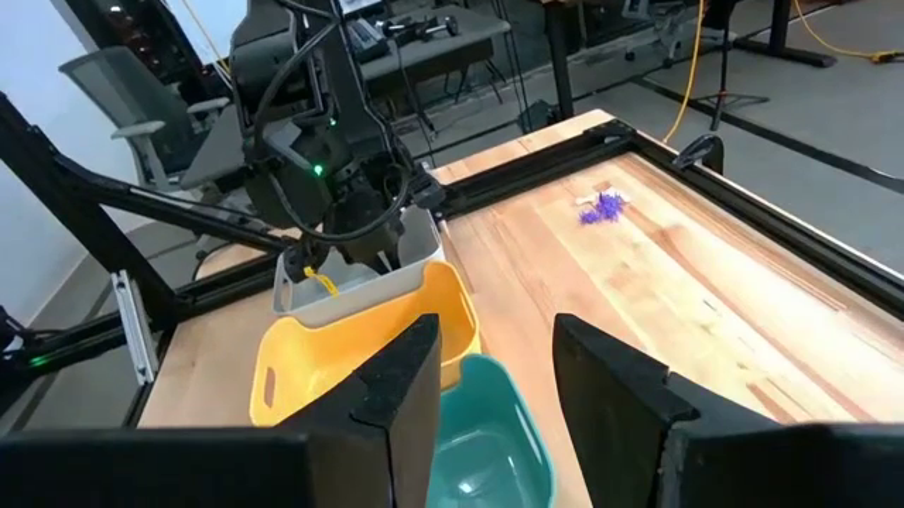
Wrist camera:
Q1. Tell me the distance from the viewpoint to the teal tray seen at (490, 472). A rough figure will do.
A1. 363 mm

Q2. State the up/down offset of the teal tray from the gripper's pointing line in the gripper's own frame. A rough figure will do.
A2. Down by 236 mm

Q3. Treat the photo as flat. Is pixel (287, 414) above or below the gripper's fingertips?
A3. Below

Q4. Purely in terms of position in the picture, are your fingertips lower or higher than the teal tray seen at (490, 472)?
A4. Higher

